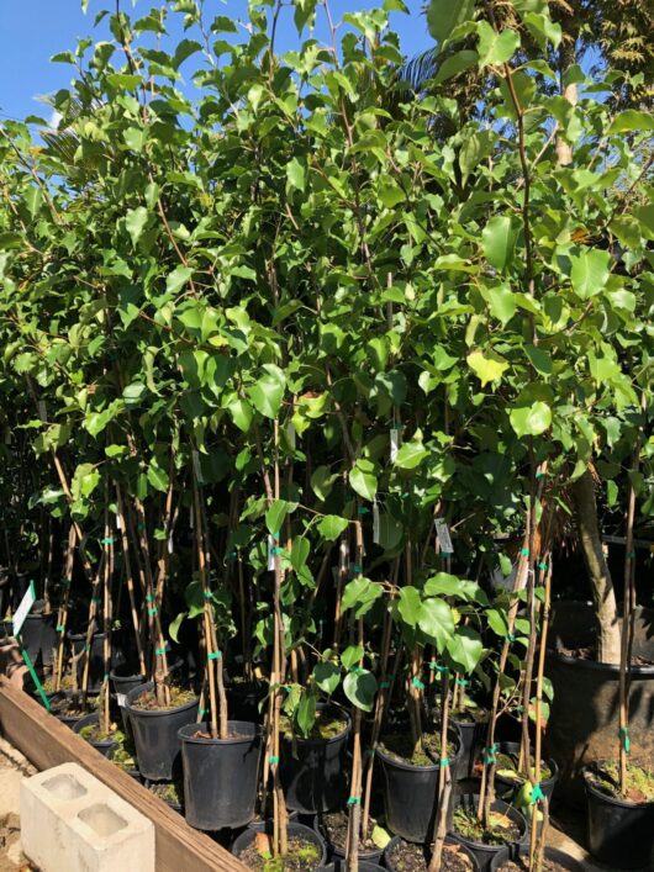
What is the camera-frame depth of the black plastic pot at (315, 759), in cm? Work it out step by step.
Edges: (322, 704), (310, 815)
Actual span across the line of sight ≈ 35.2 cm
Span in the image = √((322 - 310)² + (815 - 704)²) = 112 px
Focal length ≈ 720 px
Distance from the camera = focal length · actual span / span in the image = 720 · 35.2 / 112 = 226.3 cm
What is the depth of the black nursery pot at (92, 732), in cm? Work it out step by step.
Edges: (73, 723), (110, 755)
Actual span across the line of sight ≈ 19.2 cm
Span in the image = √((110 - 73)² + (755 - 723)²) = 49 px
Distance from the camera = focal length · actual span / span in the image = 720 · 19.2 / 49 = 282.1 cm
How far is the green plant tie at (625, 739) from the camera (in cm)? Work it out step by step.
Edges: (624, 727), (626, 754)
Actual span across the line of sight ≈ 9.0 cm
Span in the image = √((626 - 624)² + (754 - 727)²) = 27 px
Distance from the camera = focal length · actual span / span in the image = 720 · 9.0 / 27 = 240.0 cm
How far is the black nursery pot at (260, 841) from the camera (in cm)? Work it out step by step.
Edges: (231, 846), (326, 846)
Actual span across the line of sight ≈ 28.8 cm
Span in the image = 326 - 231 = 95 px
Distance from the camera = focal length · actual span / span in the image = 720 · 28.8 / 95 = 218.3 cm
